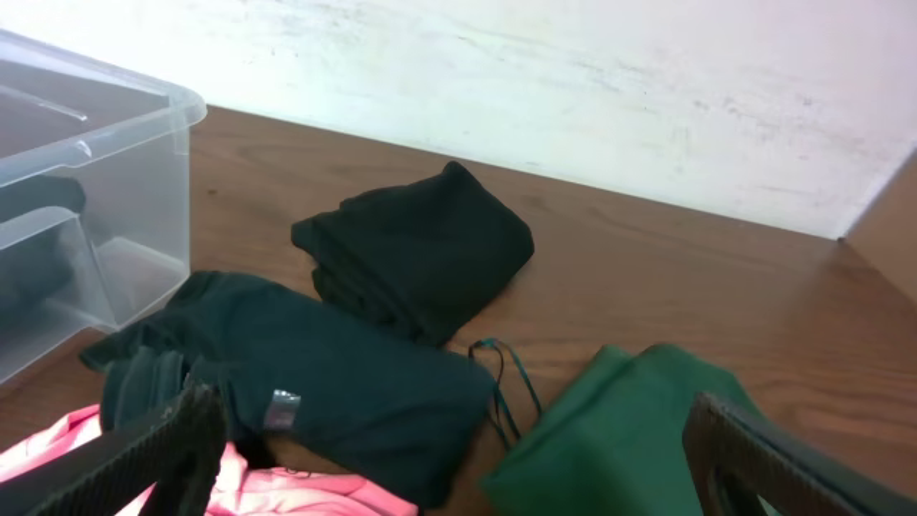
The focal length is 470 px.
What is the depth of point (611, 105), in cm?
57.7
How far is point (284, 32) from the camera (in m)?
0.554
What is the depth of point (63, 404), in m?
0.248
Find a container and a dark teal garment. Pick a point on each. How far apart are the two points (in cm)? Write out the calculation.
Container: pixel (112, 169), depth ≈ 24.4 cm
Dark teal garment: pixel (390, 413), depth ≈ 23.3 cm
Gap across the image ≈ 19.4 cm
Depth gap = 24.4 − 23.3 = 1.1 cm
Distance = √(gap across the image² + depth gap²) = √(19.4² + 1.1²) = 19.4 cm
